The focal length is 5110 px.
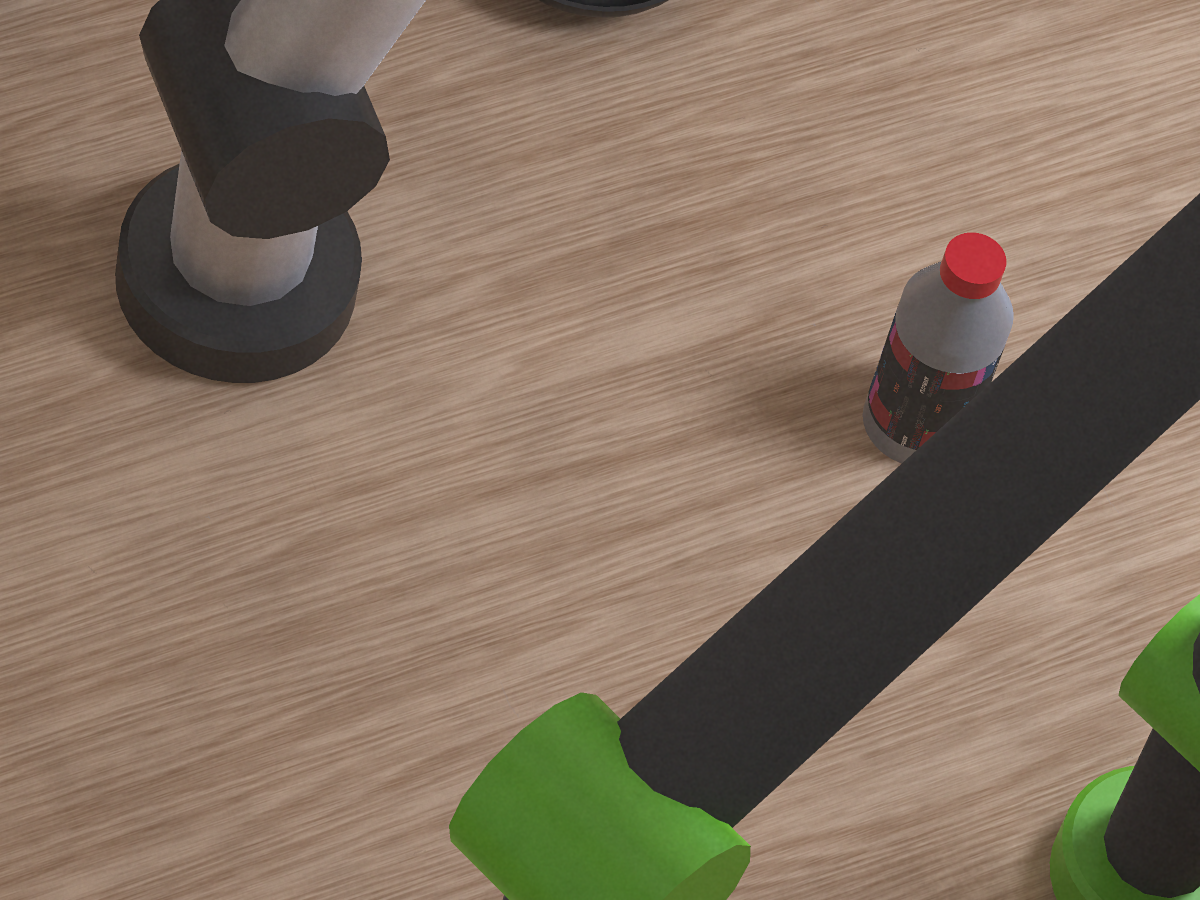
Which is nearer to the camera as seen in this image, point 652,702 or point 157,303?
point 652,702

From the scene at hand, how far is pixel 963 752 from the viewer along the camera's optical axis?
2.466 metres

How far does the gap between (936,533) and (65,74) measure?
0.971 metres

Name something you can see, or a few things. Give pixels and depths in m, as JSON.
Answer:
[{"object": "bottle", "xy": [939, 345], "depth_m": 2.468}]

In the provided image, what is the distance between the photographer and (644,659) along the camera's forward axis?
2469mm

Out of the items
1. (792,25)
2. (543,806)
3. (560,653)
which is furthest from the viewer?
(792,25)

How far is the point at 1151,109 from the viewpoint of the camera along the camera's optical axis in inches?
106.21

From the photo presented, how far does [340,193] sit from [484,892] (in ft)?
1.105

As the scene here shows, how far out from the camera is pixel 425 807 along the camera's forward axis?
240.7 cm

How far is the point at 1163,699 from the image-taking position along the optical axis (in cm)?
227.6

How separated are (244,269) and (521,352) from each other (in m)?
0.158

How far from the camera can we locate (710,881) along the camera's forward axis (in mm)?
1731

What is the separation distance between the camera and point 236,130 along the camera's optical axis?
2364mm

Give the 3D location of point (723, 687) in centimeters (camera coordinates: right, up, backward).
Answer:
(4.2, -8.1, -173.3)

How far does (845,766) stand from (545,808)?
0.748 m

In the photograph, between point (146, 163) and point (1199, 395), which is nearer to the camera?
point (1199, 395)

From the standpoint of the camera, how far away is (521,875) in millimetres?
1726

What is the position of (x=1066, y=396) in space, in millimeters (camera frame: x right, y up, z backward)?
(160, 18, -1756)
